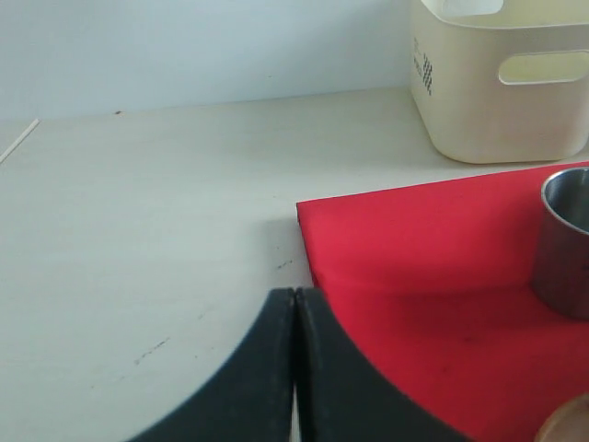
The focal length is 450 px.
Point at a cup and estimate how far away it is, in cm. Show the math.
Location: (563, 240)
Edge pixels: (560, 171), (560, 312)
Apparent size = 312 - 171 = 141 px
True size ≈ 9.3 cm
Distance from the camera = focal length · true size / apparent size = 450 · 9.3 / 141 = 29.7 cm
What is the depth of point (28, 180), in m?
0.535
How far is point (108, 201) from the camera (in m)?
0.483
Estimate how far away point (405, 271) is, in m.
0.345
